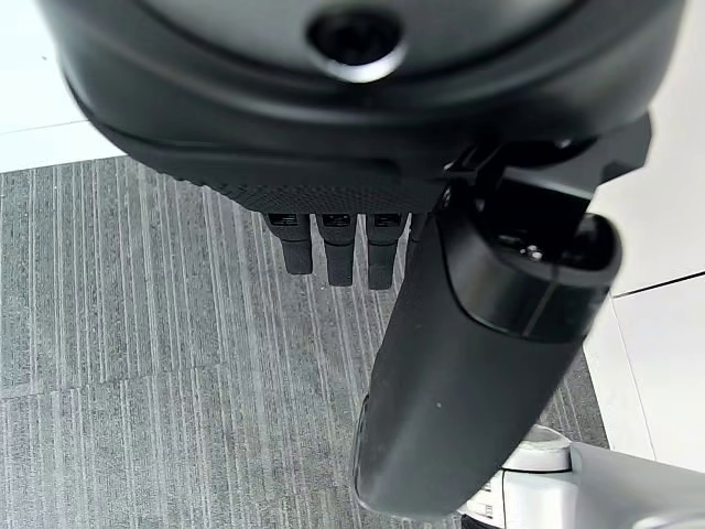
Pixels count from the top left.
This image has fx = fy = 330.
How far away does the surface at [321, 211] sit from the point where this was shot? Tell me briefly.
Looking through the camera, the surface at [321, 211] is about 8.5 centimetres away.
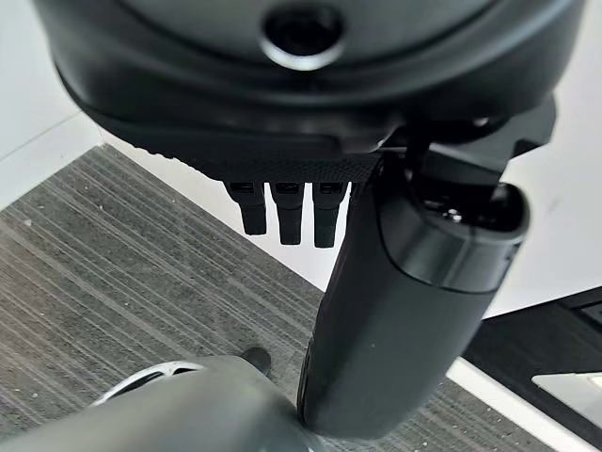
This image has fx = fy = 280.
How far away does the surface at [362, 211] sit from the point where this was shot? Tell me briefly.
Looking through the camera, the surface at [362, 211] is about 6.2 centimetres away.
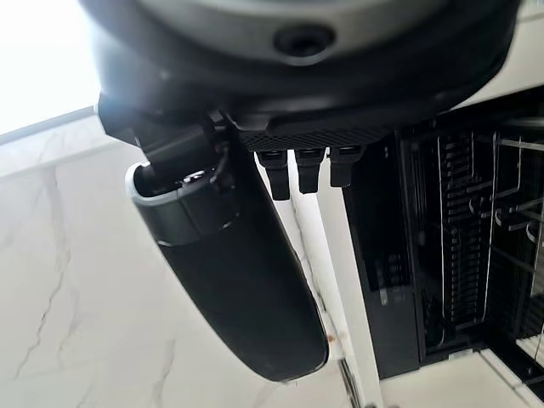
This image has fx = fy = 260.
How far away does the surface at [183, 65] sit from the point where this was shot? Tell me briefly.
Looking through the camera, the surface at [183, 65] is about 4.9 centimetres away.
